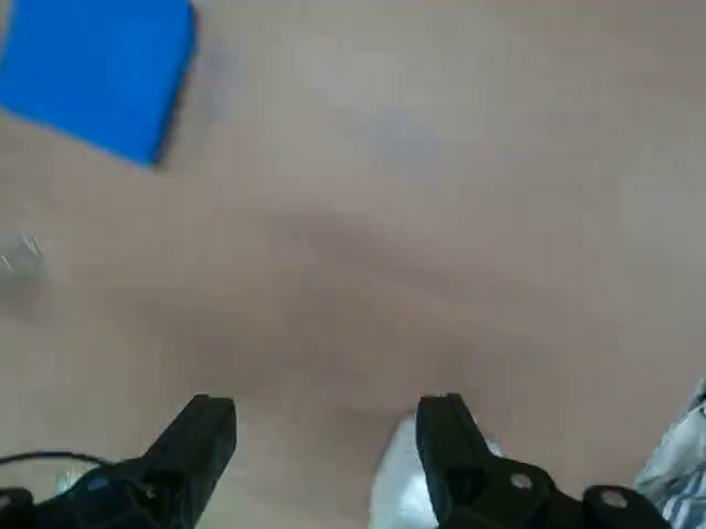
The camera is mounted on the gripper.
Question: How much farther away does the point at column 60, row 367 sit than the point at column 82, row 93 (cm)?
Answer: It's 11.0 cm deeper.

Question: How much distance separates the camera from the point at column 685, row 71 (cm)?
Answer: 45.8 cm from the camera.

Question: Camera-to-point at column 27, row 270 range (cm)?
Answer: Its depth is about 54.3 cm.

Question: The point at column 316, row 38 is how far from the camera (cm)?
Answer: Roughly 46.3 cm.

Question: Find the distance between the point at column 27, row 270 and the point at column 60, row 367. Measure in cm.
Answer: I'd say 13.9 cm.

